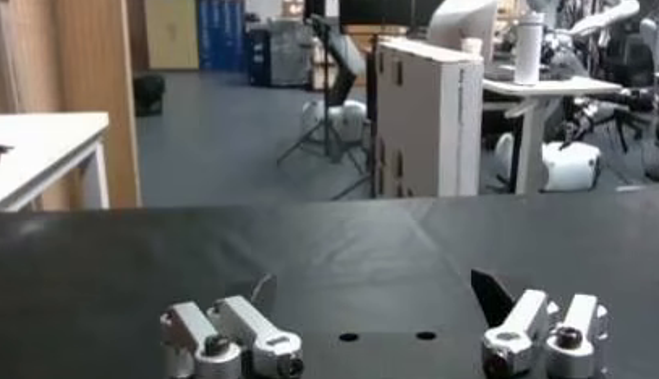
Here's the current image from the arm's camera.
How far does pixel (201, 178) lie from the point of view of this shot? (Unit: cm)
334.2
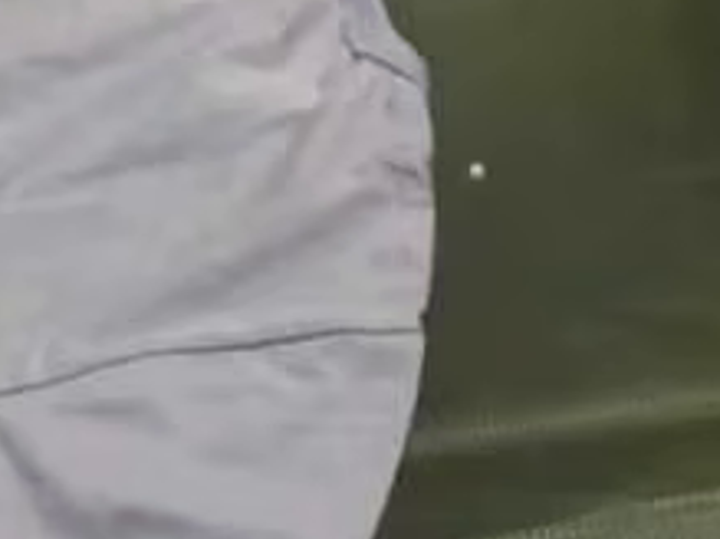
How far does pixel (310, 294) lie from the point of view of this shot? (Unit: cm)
32.9
